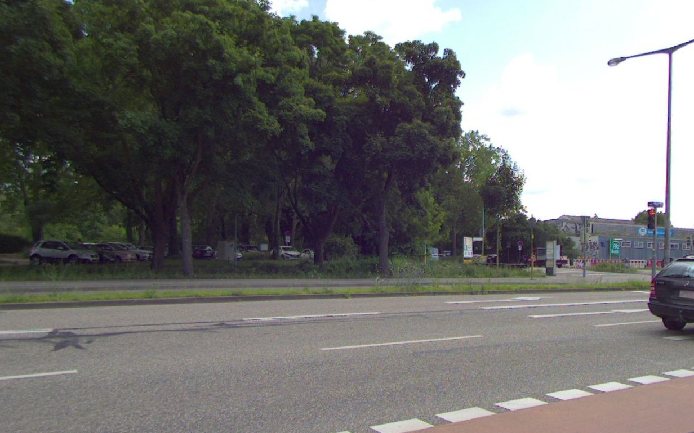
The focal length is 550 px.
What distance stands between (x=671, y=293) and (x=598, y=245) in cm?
5637

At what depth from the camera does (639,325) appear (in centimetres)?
994

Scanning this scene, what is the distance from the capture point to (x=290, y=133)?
2496 cm

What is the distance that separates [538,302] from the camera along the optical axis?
44.5 ft

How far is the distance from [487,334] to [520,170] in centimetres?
2638

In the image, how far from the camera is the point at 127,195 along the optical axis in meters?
31.5

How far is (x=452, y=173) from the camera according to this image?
2818 inches

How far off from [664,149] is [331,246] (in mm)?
29430

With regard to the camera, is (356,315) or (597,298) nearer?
(356,315)

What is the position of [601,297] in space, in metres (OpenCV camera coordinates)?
(7.19, 2.20, 15.34)

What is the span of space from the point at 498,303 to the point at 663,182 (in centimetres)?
1444

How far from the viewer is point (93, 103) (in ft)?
77.4

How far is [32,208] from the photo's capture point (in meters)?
52.2

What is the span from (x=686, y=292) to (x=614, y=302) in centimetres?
534

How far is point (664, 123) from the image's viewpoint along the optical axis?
23391 millimetres

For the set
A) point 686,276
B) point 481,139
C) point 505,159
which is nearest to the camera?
point 686,276

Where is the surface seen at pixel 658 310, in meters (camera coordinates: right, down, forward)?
(5.39, 1.57, 9.37)

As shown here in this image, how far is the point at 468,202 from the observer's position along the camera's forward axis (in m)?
69.9

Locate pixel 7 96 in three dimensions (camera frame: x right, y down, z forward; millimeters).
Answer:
(-11958, -4057, 20222)

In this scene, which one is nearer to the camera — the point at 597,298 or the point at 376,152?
the point at 597,298

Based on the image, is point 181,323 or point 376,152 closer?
point 181,323

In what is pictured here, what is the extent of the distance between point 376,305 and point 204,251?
37.7m

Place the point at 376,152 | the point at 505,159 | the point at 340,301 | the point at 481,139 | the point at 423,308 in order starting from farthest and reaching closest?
the point at 481,139, the point at 505,159, the point at 376,152, the point at 340,301, the point at 423,308
